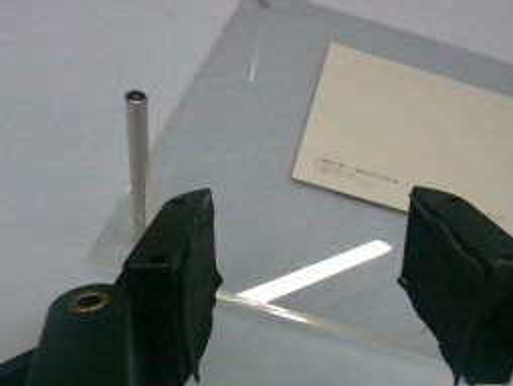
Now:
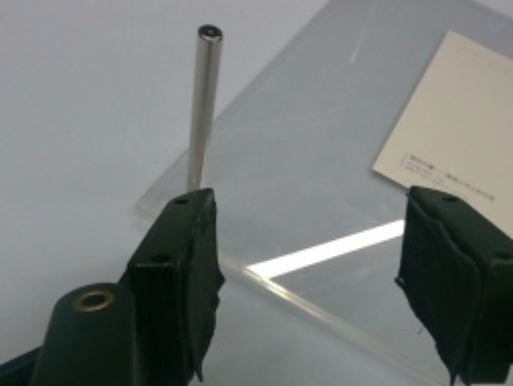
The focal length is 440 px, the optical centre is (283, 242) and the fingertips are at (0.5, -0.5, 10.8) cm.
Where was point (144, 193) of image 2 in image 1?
[99, 234]
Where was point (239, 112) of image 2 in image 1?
[167, 148]
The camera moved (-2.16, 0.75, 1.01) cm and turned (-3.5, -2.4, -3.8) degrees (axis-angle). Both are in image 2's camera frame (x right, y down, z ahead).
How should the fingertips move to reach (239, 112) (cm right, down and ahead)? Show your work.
Same point in image 1: (167, 148)
Lens distortion: small
Without the rotation = (167, 148) rotated by (3.5, 2.4, 3.8) degrees = (192, 114)
Parallax in x = 192 - 239 = -47 px
Pixels from centre = 192 - 283 = -91 px
Depth = (focal length × move right - pixels from centre × move ahead) / parallax = (440 × (-2.16) - (-91) × 1.01) / (-47) = (-950.4 - (-91.91)) / (-47) = -858.49 / (-47) = 18.3 cm
Right of the camera = (x - centre x) × depth / focal length = (239 - 283) × 18.3 / 440 = -1.8 cm
Down from the camera = (y - centre y) × depth / focal length = (112 - 242) × 18.3 / 440 = -5.4 cm
Offset = (right, down, depth) - fingertips = (-1.8, -5.4, 18.3) - (0.5, -0.5, 10.8) = (-2.3, -4.9, 7.5) cm
Between the fingers? no
